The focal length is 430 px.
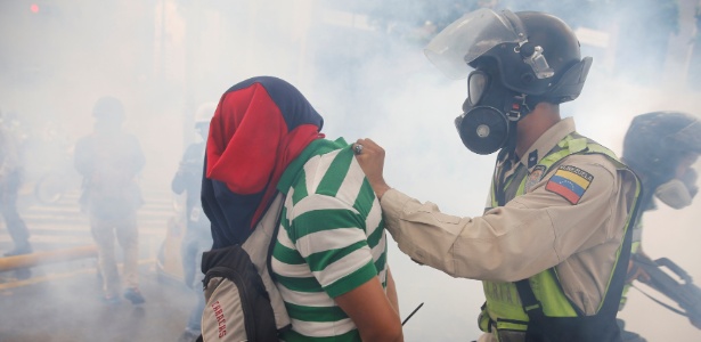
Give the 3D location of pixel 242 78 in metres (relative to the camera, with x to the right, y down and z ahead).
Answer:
(-1.43, -1.23, 5.73)

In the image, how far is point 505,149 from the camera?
184cm

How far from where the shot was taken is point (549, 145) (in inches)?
64.4

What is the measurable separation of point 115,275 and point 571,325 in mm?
4609

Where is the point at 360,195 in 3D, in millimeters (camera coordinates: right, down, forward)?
(29, 70, 1236)

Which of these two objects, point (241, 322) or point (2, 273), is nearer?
point (241, 322)

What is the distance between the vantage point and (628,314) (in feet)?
14.8

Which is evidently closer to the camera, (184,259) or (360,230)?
(360,230)

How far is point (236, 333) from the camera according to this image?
1.15 metres

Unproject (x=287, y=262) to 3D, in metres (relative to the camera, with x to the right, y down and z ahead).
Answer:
(-0.17, 0.25, 1.16)

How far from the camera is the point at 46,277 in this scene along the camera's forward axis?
5.04 metres

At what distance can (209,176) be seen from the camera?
1.18m

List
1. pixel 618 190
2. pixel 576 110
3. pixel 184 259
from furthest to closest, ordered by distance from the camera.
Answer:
pixel 576 110, pixel 184 259, pixel 618 190

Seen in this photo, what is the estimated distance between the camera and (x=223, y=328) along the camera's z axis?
3.83 ft

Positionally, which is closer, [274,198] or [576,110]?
[274,198]

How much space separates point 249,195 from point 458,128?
0.96m

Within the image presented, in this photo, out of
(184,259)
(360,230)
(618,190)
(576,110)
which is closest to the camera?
(360,230)

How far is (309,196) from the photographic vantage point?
1.09m

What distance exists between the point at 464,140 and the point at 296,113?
2.48 ft

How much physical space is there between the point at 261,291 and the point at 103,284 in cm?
432

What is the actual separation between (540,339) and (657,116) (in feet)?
6.89

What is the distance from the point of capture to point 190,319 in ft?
13.1

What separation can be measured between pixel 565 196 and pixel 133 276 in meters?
4.69
